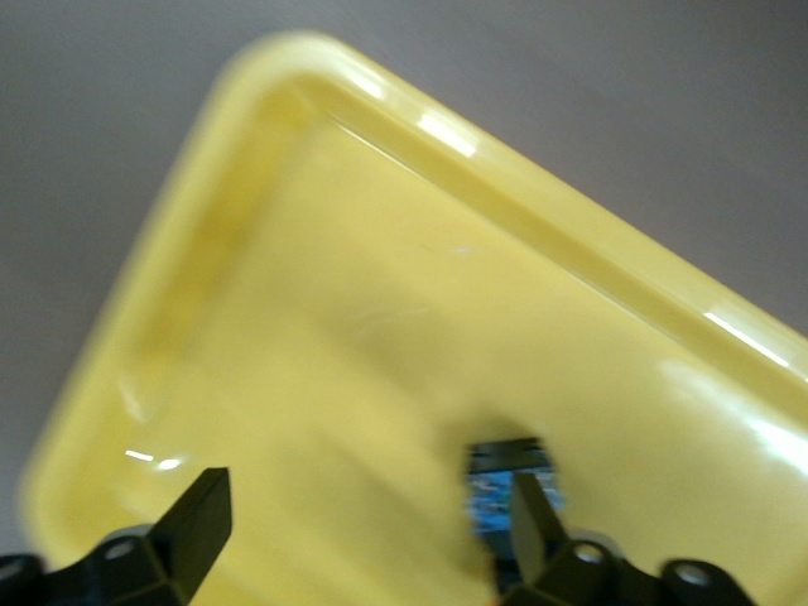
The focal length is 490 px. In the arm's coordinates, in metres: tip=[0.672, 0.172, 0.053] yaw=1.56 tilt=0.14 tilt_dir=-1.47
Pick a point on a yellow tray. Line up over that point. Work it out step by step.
Yellow tray: at (360, 293)
Going straight down, the gripper lands at: (400, 419)
Gap right in the picture ≈ -0.017 m
Gap up in the picture ≈ 0.058 m
Picture right, in the arm's axes = (cos(yaw), sin(yaw)) = (cos(1.56), sin(1.56)) = (0.011, 1.000)
Picture up, in the arm's axes = (-sin(yaw), cos(yaw)) = (-1.000, 0.011)
Move = gap right × picture right + gap up × picture up = -0.017 × (0.011, 1.000) + 0.058 × (-1.000, 0.011) = (-0.058, -0.016) m
Target = tip + move = (0.672, 0.172) + (-0.058, -0.016) = (0.614, 0.156) m
Distance to move = √((-0.058)² + (-0.016)²) = 0.060 m
Lined up before the move (within 0.02 m)? 0.060 ≥ 0.02, so no
